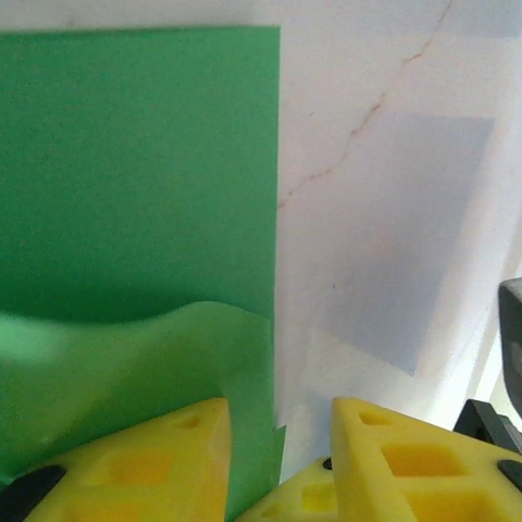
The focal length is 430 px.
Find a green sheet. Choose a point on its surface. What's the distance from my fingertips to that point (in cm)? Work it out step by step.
Where the fingertips would meet: pixel (279, 419), depth ≈ 9.4 cm
Green sheet: pixel (101, 163), depth ≈ 6.1 cm
Ahead = object depth − fingertip depth = 6.1 − 9.4 = -3.3 cm
Right of the fingertips ≈ -2.6 cm
Down from the fingertips ≈ -4.9 cm
Distance = √(ahead² + right² + down²) = √((-3.3)² + (-2.6)² + (-4.9)²) = 6.5 cm
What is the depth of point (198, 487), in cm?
6.2
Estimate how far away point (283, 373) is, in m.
0.121
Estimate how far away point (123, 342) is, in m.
0.071
